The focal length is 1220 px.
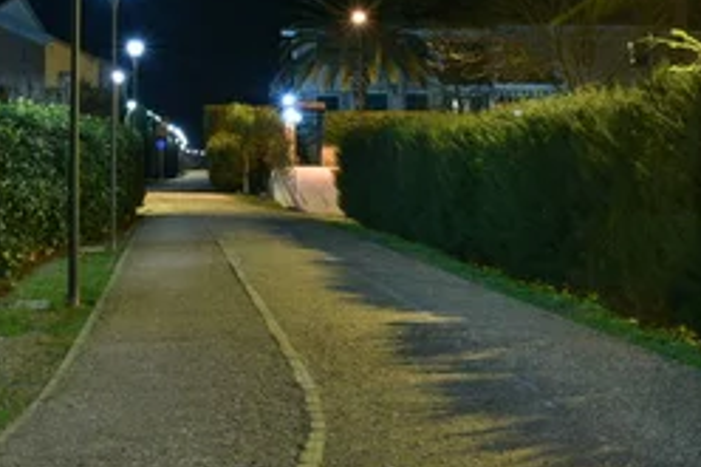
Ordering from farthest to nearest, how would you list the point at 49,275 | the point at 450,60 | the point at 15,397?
the point at 450,60 → the point at 49,275 → the point at 15,397

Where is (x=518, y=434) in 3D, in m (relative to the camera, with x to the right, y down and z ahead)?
(1.05, 1.24, 7.68)

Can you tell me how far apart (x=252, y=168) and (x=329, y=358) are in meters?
51.9

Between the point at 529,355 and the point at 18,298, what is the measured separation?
7.68 meters

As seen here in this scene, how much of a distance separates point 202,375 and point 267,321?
11.2ft

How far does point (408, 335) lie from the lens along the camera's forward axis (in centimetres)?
1223

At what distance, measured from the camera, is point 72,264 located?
14822 millimetres

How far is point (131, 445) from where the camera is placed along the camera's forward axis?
7.37m

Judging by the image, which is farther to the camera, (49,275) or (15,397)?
(49,275)

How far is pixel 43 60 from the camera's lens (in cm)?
7081

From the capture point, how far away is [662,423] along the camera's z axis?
7947 mm

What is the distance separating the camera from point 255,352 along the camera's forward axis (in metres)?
11.1

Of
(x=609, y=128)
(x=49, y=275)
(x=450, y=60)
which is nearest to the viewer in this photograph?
(x=609, y=128)

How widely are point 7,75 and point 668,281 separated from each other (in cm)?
5550

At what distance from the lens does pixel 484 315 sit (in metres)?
13.8

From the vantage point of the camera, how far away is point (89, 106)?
5806 centimetres

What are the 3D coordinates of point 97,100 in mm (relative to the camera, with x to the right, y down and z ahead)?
(-13153, -6918, 62736)

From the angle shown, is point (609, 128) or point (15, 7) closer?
point (609, 128)

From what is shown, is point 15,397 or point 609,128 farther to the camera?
point 609,128

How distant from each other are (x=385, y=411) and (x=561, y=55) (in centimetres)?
3555

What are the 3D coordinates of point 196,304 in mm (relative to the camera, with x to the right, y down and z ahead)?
(-1902, 863, 15049)

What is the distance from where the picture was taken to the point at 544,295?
55.2ft

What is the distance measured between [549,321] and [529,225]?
4692 millimetres
